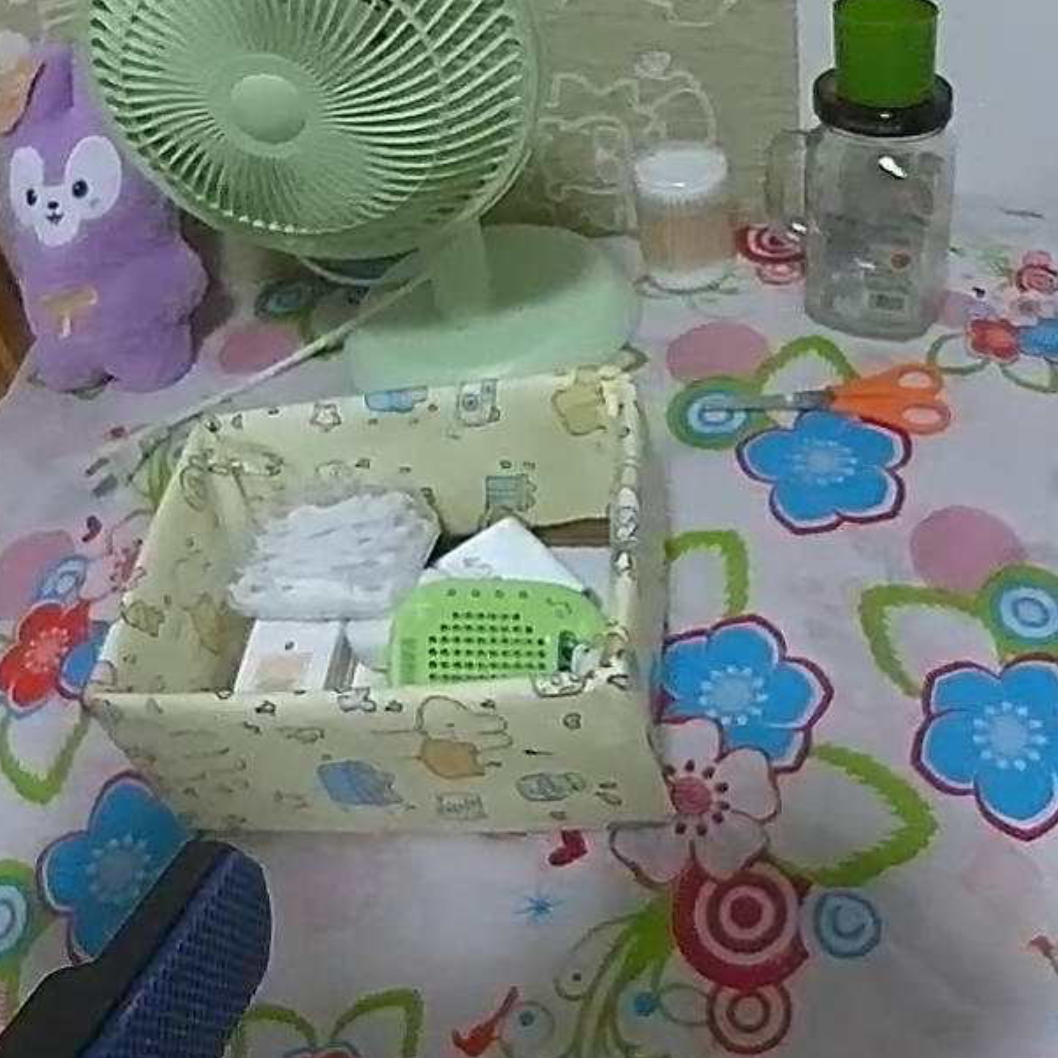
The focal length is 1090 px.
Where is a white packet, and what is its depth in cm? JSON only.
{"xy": [335, 557], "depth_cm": 42.2}
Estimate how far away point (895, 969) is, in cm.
35.8
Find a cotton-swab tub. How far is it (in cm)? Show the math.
Location: (682, 213)
Edge pixels: (677, 145), (691, 285)
Size in pixels = √((691 − 677)² + (285 − 145)²) = 141 px
True size ≈ 8.5 cm
Depth = focal length × true size / size in pixels = 1090 × 8.5 / 141 = 65.7 cm
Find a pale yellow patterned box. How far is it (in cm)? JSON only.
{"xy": [379, 750], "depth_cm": 35.2}
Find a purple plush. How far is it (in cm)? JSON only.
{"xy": [88, 231], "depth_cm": 55.3}
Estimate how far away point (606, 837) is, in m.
0.405
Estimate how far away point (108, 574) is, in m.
0.519
